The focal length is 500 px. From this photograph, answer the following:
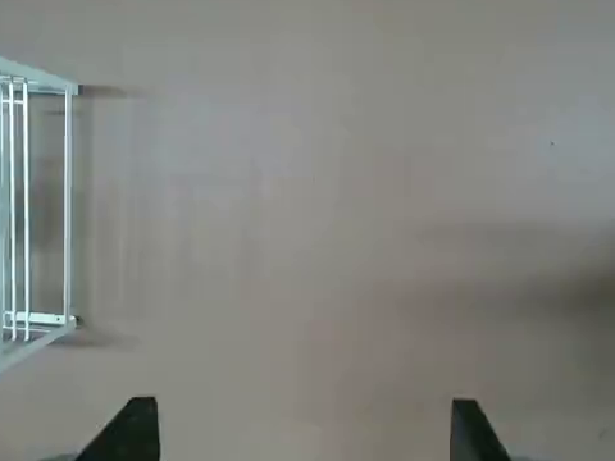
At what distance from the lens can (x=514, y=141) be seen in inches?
23.92

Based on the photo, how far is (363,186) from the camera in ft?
2.06

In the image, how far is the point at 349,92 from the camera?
61.7 cm

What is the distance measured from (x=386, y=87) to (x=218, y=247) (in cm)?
29.2

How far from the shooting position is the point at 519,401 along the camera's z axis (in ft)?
2.09

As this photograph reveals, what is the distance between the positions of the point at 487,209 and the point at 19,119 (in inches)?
23.63

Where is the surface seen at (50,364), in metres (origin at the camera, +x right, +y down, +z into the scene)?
(-0.345, 0.181, 0.679)

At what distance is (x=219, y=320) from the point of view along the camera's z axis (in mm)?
657

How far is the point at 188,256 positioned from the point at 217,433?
0.24 m

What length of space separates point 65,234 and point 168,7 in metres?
0.32

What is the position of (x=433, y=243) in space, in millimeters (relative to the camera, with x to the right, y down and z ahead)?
(161, 18, 628)

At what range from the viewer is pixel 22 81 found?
1.948ft

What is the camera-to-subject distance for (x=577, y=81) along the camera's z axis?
59.5 cm

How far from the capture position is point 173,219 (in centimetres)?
64.8

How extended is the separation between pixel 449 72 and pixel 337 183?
19.3 cm

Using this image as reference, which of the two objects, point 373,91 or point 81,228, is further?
point 81,228

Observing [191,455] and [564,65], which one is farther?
[191,455]

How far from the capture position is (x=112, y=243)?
657mm

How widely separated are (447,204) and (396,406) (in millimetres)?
277

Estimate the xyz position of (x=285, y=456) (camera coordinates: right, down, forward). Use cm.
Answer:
(-3.0, 30.9, 66.9)
